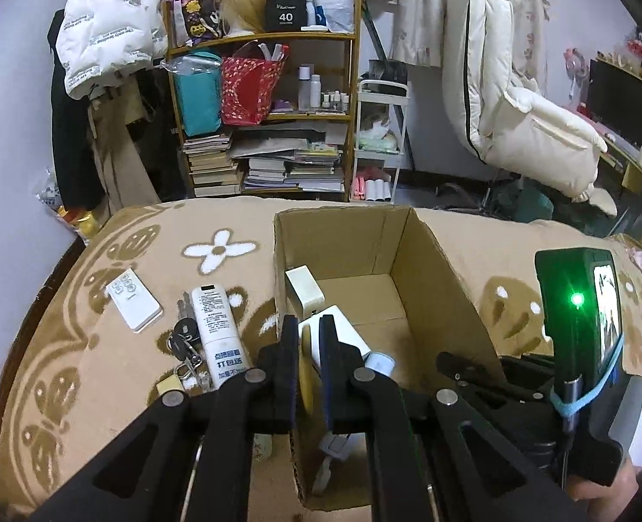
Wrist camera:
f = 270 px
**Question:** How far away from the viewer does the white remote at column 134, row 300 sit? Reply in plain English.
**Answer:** From where the picture was taken, the white remote at column 134, row 300 is about 27.6 cm away.

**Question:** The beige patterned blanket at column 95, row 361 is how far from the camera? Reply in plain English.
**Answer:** From the look of it, the beige patterned blanket at column 95, row 361 is 22.3 cm from the camera.

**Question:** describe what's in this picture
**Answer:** A black gripper reaches over an open cardboard box holding a few white items on a bed, with keys and a white tube beside it and shelves, hanging clothes and a cream padded chair in the background.

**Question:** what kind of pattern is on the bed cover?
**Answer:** brown and white floral

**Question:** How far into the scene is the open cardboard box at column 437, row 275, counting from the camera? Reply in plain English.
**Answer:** Looking through the camera, the open cardboard box at column 437, row 275 is about 23.4 cm away.

